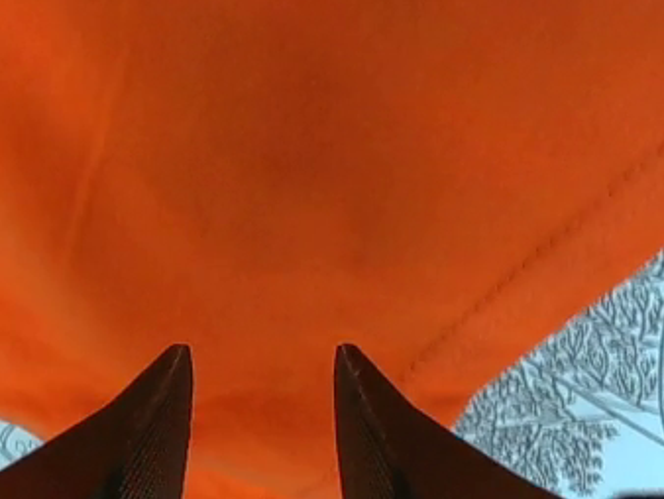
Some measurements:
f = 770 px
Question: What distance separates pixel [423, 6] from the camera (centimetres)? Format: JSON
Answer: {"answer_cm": 13.0}

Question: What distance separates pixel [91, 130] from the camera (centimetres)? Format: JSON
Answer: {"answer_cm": 15.2}

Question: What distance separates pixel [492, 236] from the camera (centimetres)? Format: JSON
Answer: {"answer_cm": 16.0}

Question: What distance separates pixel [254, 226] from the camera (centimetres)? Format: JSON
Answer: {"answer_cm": 16.4}

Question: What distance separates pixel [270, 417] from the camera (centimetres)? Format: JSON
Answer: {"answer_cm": 20.5}

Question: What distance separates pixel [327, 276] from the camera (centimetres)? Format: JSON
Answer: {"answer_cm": 17.1}

